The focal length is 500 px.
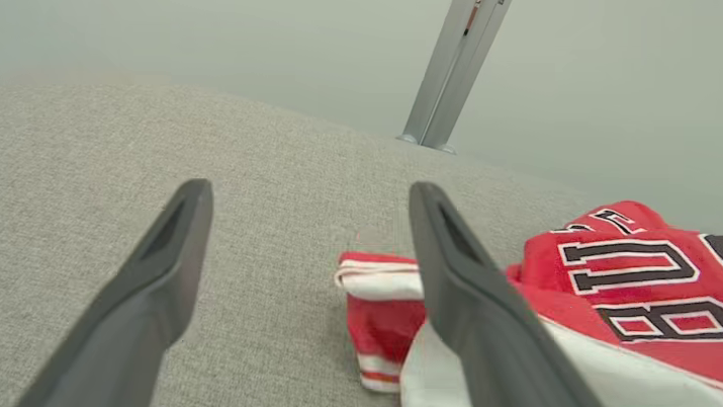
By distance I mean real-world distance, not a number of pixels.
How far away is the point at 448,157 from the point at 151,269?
41.0 centimetres

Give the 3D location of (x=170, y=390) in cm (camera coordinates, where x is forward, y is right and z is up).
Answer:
(20.5, -8.1, -7.9)

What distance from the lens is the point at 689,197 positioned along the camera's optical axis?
840mm

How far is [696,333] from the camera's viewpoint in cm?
25.5

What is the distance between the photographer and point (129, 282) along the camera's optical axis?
73mm

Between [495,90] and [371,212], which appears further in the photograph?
[495,90]

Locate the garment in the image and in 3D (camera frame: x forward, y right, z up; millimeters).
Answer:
(710, 298), at (271, 173, -47)

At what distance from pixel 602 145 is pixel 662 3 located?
0.692 feet

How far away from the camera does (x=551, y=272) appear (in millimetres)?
290

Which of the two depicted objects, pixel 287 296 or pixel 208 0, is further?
pixel 208 0

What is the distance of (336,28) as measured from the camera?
0.712m

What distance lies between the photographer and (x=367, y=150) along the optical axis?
42.7cm

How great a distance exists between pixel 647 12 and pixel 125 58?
76.1 cm

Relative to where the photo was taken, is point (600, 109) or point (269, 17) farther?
point (600, 109)

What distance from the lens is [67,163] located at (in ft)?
0.980

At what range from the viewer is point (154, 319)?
72 millimetres

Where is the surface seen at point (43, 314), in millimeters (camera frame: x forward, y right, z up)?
(211, -145, -51)

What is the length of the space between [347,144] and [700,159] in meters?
0.642
